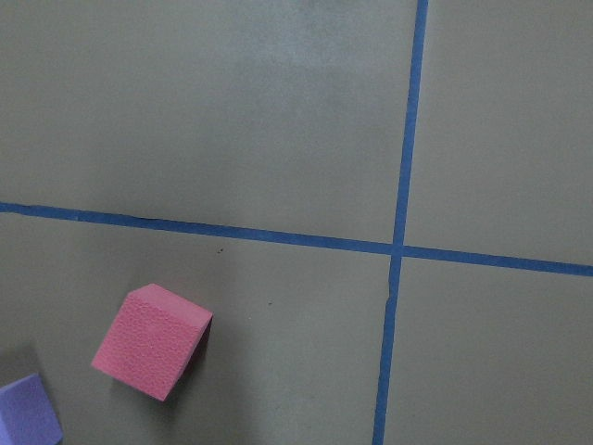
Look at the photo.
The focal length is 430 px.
<question>Looking at this photo, what's the depth of the point at (365,41)? Tell me briefly.</question>
<answer>Maybe 39.0 cm.</answer>
<question>Please estimate how far the point at (80,162) lies from the point at (365,41). Tell me briefly.</question>
<answer>Straight line: 27.7 cm.</answer>
<question>Distance of the point at (271,300) from camera < 70 cm?</question>
<answer>yes</answer>
<question>Depth estimate for the point at (80,162), please. Tell me briefly.</question>
<answer>It's 37.6 cm away.</answer>
<question>Depth of the point at (70,328) from the viewer? Tell me briefly.</question>
<answer>37.1 cm from the camera.</answer>
<question>What's the camera depth reading for the point at (510,417)? Tell me briefly.</question>
<answer>Roughly 38.5 cm.</answer>
<question>camera to the point at (301,99) distance pls
Tell me briefly.</question>
<answer>About 38.6 cm.</answer>
